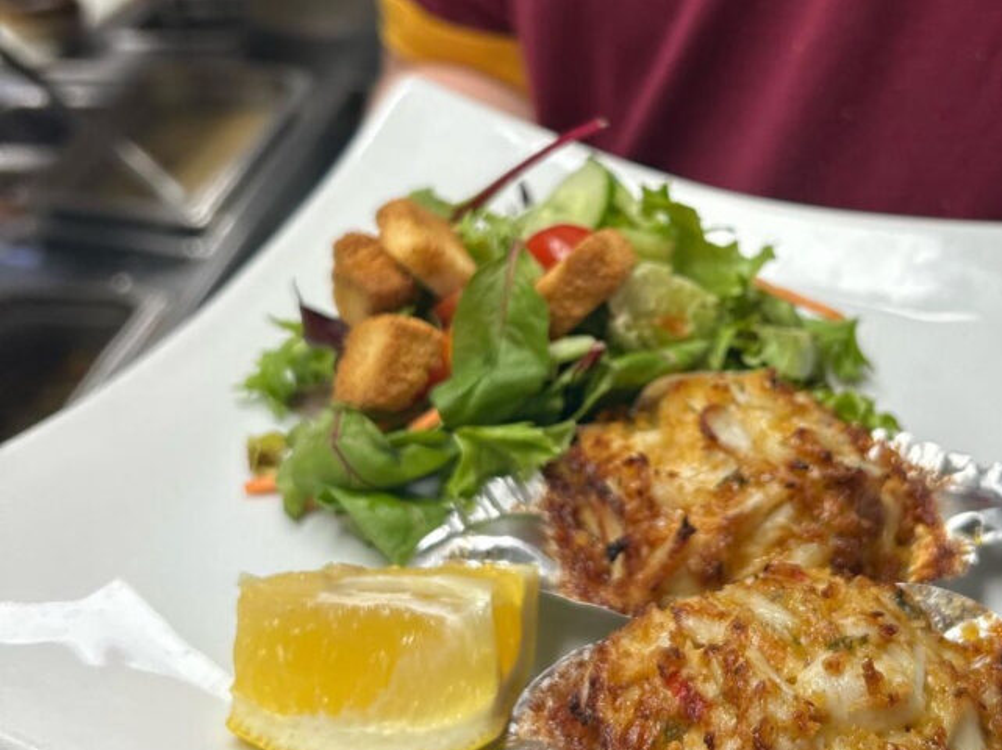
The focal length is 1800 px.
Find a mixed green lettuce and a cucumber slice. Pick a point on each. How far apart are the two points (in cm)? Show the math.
Mixed green lettuce: pixel (540, 371), depth ≈ 38.5 cm
Cucumber slice: pixel (572, 202), depth ≈ 41.7 cm
Difference across the image ≈ 4.0 cm
Depth difference = 41.7 - 38.5 = 3.2 cm
Straight-line distance = sqrt(difference across the image^2 + depth difference^2) = sqrt(4.0^2 + 3.2^2) = 5.1 cm
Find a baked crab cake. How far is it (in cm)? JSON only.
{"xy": [785, 725], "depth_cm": 30.7}
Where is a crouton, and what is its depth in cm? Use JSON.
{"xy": [388, 364], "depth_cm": 38.1}
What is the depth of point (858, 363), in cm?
40.1
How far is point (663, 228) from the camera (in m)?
0.417
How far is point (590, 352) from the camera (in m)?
0.398
